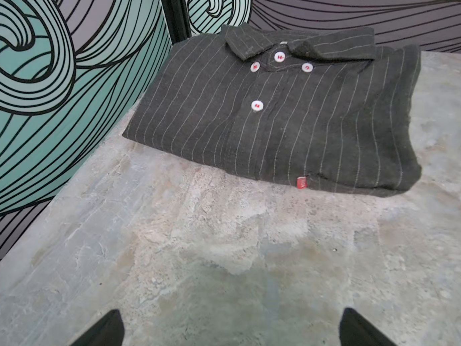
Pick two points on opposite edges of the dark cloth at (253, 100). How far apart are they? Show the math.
Real size: about 24.7 cm
Edges: (146, 90), (408, 115)
Apparent size = sqrt((408 - 146)^2 + (115 - 90)^2) = 263 px
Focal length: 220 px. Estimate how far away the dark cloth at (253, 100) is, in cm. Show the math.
Distance from the camera = focal length * real size / apparent size = 220 * 24.7 / 263 = 20.7 cm
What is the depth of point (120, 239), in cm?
18.8
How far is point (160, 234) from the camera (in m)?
0.19
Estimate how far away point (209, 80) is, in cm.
25.3
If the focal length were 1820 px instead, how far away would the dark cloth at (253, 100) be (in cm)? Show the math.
Distance from the camera = focal length * real size / apparent size = 1820 * 24.7 / 263 = 170.9 cm
